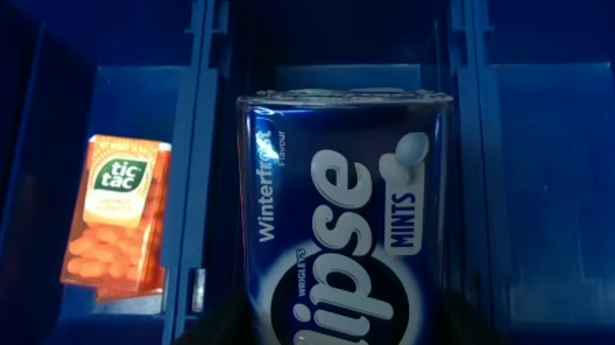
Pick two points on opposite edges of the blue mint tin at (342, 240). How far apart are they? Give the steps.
Actual size ≈ 3.3 cm
Endpoints: (244, 240), (441, 240)
Size in the image = 441 − 244 = 197 px
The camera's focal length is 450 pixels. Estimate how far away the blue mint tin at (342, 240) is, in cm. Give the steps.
Distance = focal length × actual size / size in the image = 450 × 3.3 / 197 = 7.5 cm
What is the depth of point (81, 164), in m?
0.226
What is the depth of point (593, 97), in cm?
23.3
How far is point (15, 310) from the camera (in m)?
0.185
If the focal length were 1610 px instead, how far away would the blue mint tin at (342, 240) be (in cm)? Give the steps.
Distance = focal length × actual size / size in the image = 1610 × 3.3 / 197 = 27.0 cm
